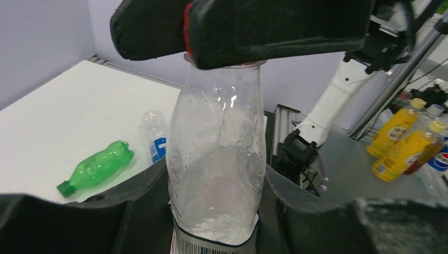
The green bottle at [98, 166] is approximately 58 millimeters in width.
